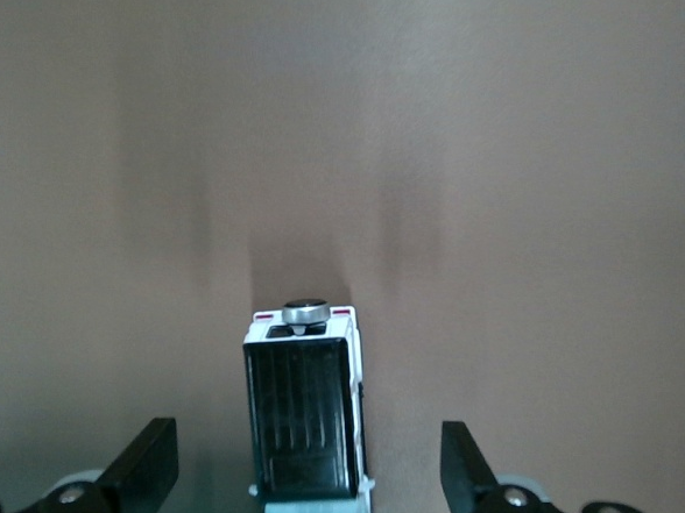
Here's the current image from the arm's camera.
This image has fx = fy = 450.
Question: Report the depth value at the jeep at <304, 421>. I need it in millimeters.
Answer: Around 176 millimeters.

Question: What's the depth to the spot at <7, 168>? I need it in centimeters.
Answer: 22.8 centimeters.

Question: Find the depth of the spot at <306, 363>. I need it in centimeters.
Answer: It's about 17.5 centimeters away.

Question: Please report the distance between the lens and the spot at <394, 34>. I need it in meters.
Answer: Approximately 0.221 meters.

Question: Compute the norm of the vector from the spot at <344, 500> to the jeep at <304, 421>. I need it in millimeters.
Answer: That's roughly 36 millimeters.

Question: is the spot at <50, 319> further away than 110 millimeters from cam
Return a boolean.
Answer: True

